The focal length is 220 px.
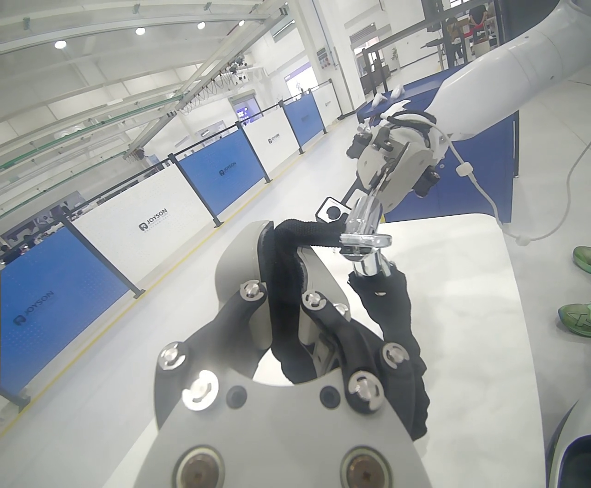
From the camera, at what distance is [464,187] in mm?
1047

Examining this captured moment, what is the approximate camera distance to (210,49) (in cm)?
513.4

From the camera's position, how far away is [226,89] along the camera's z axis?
576.4 centimetres

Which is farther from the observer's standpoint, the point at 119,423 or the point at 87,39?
the point at 87,39

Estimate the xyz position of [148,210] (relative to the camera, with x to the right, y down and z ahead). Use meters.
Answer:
(-1.755, -0.430, 2.750)

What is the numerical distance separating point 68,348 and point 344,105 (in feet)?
20.67

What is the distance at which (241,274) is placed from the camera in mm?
104

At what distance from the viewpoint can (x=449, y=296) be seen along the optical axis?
0.37 metres

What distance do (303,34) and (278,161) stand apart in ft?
8.43

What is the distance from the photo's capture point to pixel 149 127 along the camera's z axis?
533.2 cm

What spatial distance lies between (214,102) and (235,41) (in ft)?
5.10

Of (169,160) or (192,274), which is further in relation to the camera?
(169,160)

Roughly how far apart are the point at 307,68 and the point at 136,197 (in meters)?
5.18

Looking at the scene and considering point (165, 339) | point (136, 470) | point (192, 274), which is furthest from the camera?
point (192, 274)

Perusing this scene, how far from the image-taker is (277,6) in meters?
4.07

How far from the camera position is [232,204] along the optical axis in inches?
150.78

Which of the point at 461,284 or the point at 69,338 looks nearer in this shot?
the point at 461,284

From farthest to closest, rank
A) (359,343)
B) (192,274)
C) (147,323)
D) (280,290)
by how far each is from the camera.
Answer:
(192,274) > (147,323) > (280,290) > (359,343)

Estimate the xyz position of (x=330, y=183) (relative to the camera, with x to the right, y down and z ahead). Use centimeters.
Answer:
(53.5, -74.0, 271.2)

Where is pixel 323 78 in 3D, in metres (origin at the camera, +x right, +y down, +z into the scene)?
(0.793, -3.641, 4.729)

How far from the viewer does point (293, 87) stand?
18.614 ft

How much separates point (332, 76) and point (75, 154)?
5665mm

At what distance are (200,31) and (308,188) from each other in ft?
15.81
